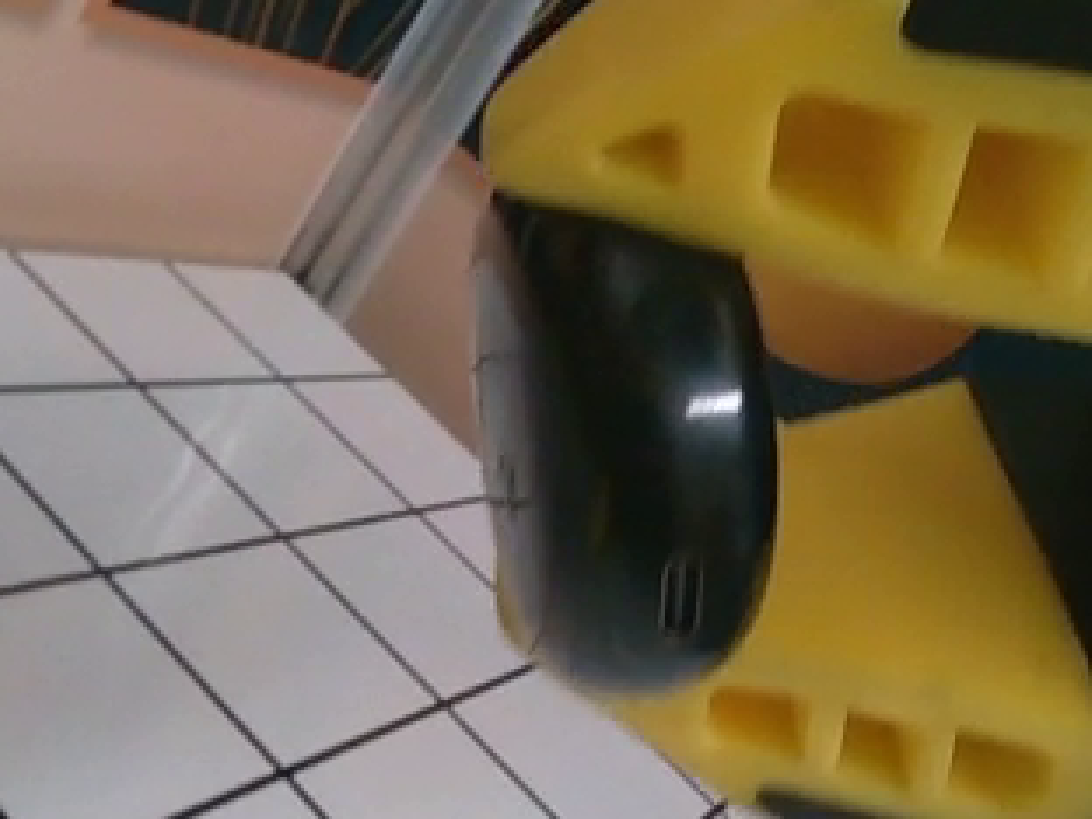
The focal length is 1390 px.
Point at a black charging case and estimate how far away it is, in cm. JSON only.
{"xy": [624, 456], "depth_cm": 9.9}
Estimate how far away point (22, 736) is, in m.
0.406
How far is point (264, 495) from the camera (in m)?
0.597
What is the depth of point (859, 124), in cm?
10.2
